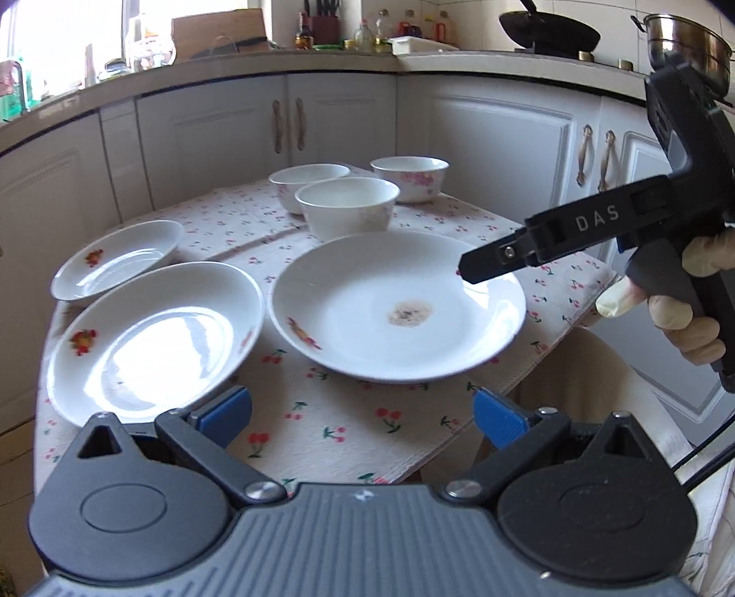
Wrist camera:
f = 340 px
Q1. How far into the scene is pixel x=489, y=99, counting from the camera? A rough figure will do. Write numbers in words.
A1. seventy centimetres

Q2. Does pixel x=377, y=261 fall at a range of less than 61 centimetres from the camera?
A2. yes

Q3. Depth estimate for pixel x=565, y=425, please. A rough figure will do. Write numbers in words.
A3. eight centimetres

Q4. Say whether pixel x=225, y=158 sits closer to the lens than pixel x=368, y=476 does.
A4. no

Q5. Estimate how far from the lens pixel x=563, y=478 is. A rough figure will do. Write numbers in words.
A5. six centimetres

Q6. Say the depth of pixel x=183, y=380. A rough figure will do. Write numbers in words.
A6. twenty centimetres

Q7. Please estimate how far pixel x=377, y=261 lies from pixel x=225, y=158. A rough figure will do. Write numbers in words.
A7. sixty-four centimetres

